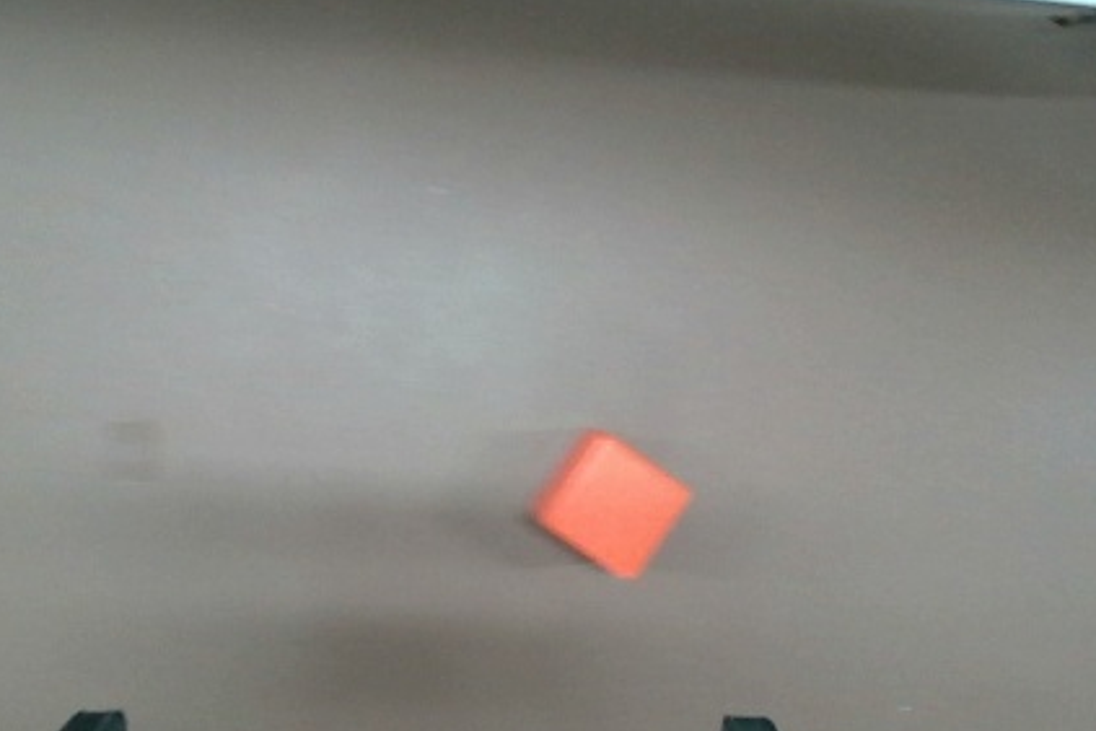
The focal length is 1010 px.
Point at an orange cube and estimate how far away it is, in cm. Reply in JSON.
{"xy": [612, 501], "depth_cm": 45.8}
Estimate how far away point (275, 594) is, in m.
0.489
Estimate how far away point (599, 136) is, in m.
0.504
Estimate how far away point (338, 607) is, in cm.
49.2
